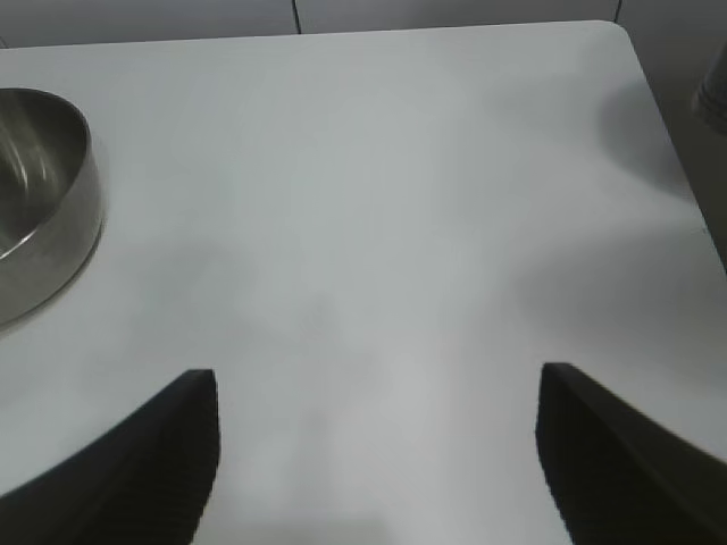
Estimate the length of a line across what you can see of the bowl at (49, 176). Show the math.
Real size ≈ 15.6 cm
Edge pixels: (51, 94), (51, 298)
Size in the image = 298 - 94 = 204 px
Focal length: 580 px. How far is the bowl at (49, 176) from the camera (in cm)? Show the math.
Distance from the camera = focal length * real size / size in the image = 580 * 15.6 / 204 = 44.4 cm
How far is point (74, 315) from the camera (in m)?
0.406
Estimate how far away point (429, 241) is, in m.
0.428
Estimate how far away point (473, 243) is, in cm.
42.4
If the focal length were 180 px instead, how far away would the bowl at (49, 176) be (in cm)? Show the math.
Distance from the camera = focal length * real size / size in the image = 180 * 15.6 / 204 = 13.8 cm
